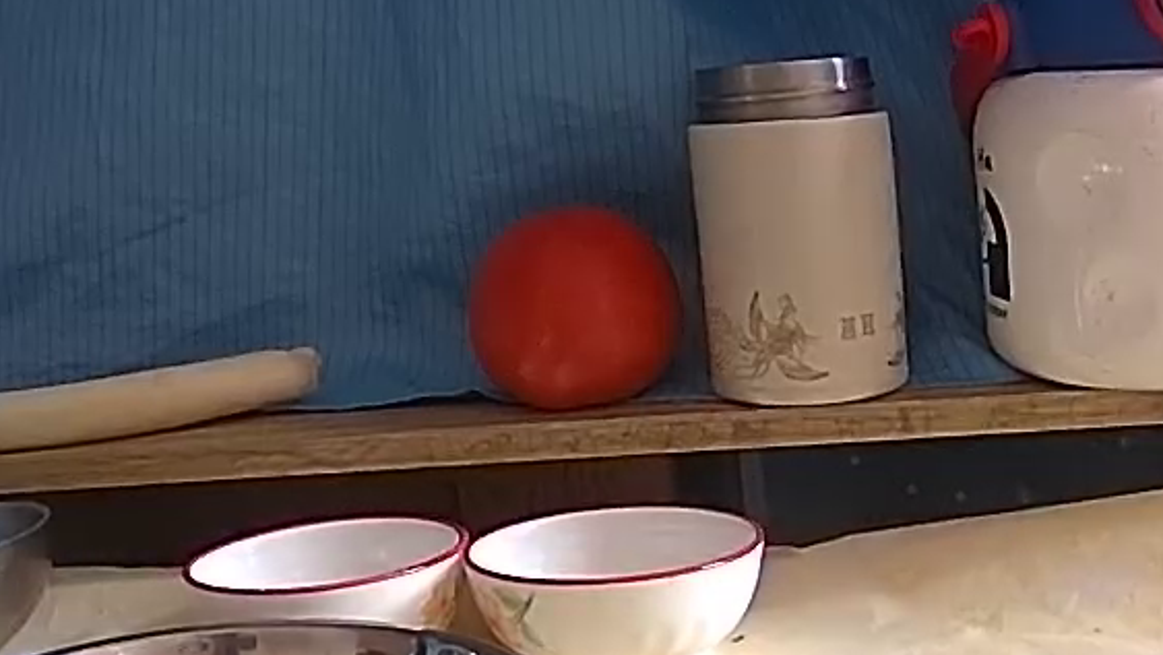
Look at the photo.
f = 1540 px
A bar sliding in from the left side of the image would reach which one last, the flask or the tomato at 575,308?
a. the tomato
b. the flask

b.

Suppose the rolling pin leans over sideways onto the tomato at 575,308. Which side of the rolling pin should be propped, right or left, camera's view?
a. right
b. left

a.

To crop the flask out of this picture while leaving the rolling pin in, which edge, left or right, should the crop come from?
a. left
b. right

b.

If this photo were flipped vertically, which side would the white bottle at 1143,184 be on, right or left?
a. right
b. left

a.

